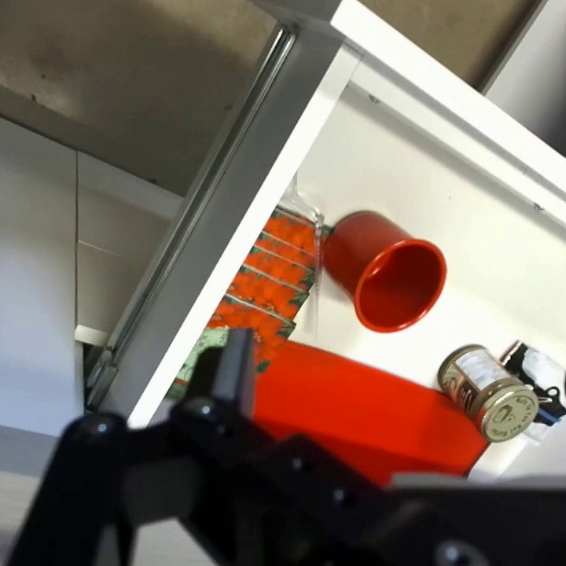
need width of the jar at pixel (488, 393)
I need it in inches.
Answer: 2.6
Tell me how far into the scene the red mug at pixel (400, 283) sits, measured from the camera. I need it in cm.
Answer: 56.5
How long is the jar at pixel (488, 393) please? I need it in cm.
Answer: 11.2
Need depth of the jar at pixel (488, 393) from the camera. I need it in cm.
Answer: 63.0
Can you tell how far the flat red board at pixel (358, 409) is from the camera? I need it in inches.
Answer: 25.9
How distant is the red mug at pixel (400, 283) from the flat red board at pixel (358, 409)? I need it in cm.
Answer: 17.4
